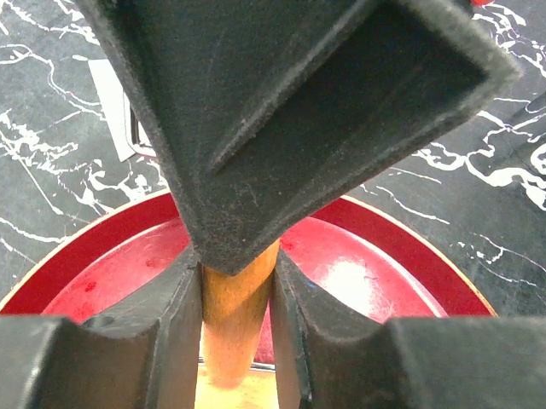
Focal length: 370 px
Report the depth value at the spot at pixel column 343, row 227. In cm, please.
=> 23.3
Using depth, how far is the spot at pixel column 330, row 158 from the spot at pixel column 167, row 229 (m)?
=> 0.162
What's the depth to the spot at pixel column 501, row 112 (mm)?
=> 298
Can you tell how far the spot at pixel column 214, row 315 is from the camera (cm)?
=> 12.2
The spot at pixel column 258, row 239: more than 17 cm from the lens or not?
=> No
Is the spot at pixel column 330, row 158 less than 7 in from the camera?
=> Yes
